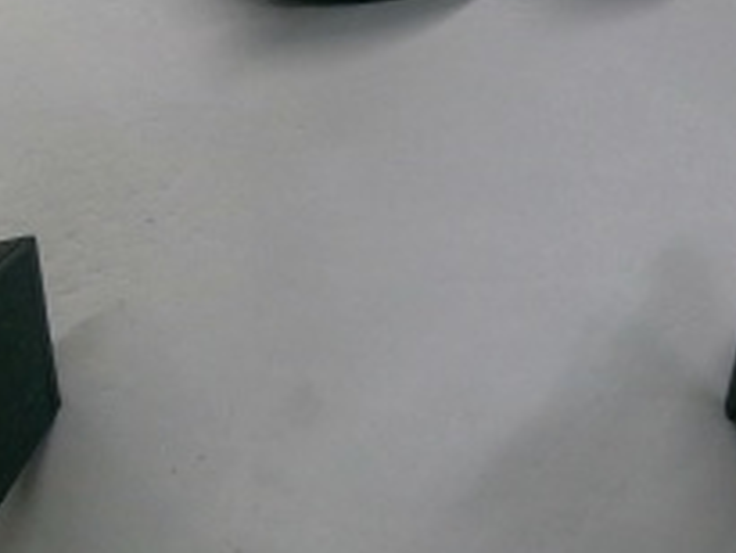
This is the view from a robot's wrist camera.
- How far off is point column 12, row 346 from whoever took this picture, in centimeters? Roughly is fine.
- Around 8 centimetres
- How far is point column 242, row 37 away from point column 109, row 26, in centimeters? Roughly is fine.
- Around 2 centimetres
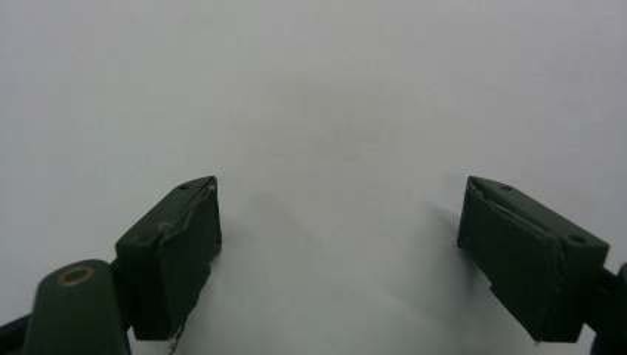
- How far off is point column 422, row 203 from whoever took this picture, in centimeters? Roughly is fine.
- Around 12 centimetres
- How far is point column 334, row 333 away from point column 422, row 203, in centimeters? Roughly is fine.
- Around 6 centimetres
